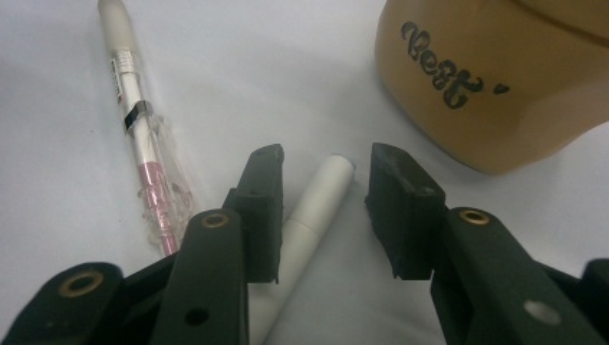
<question>Depth of the spot at (401, 131) from the viewer (centimetres)?</question>
<answer>12.2 centimeters</answer>
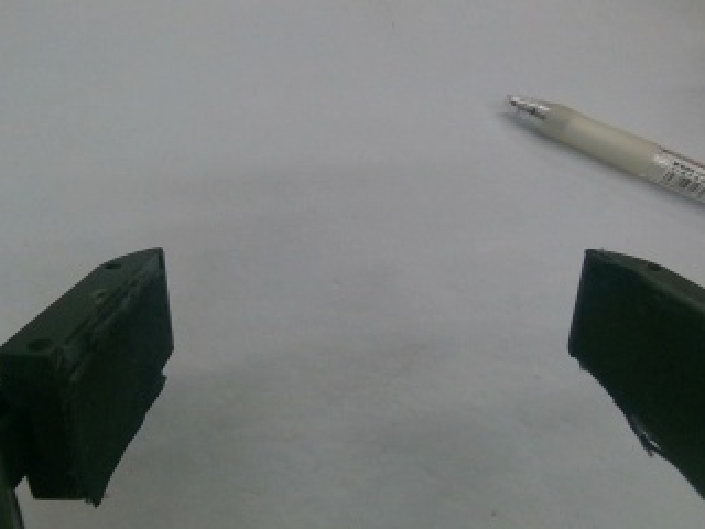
<question>Depth of the spot at (84, 309) from the viewer (centimetres)?</question>
<answer>6.6 centimeters</answer>
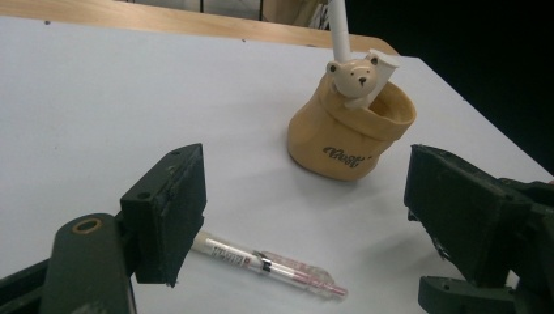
<question>Depth of the spot at (498, 161) from the viewer (centimetres)?</question>
<answer>39.9 centimeters</answer>
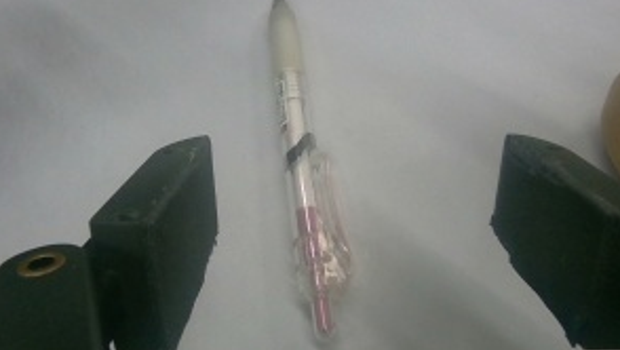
<question>Depth of the spot at (593, 344) from the viewer (centimetres)?</question>
<answer>7.5 centimeters</answer>
